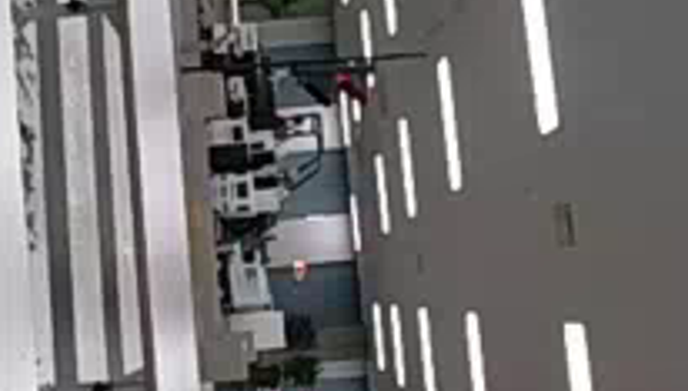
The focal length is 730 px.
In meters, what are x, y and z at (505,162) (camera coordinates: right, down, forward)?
(1.190, -0.248, 5.726)

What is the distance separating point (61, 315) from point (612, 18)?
10.000 ft

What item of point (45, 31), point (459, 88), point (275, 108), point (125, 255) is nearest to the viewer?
point (45, 31)

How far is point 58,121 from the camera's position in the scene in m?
3.23

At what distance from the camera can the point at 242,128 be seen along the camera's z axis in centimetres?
958.7

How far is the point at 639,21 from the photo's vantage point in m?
3.61

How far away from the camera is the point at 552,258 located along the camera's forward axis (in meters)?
4.92

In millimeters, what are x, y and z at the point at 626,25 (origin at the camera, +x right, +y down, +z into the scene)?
(1340, -822, 3762)

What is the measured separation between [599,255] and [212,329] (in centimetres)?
437.5

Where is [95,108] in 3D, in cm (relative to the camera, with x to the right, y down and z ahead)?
(-140.6, -49.2, 395.5)

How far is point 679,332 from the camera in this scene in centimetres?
344.3

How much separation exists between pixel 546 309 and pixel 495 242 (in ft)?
3.68

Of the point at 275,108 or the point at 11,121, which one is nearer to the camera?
the point at 11,121

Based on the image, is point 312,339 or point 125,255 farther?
point 312,339

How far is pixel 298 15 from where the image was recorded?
10.41 m

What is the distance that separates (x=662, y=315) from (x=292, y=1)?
7907 mm

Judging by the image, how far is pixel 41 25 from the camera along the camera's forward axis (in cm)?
315.8

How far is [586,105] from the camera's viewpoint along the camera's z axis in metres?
4.28

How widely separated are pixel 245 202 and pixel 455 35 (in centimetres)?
404.2

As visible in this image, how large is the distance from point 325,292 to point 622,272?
283.13 inches

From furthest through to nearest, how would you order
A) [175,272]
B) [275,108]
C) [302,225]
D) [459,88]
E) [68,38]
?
[302,225], [275,108], [459,88], [68,38], [175,272]

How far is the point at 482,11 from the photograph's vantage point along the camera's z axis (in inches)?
237.26

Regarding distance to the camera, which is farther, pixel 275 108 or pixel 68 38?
pixel 275 108
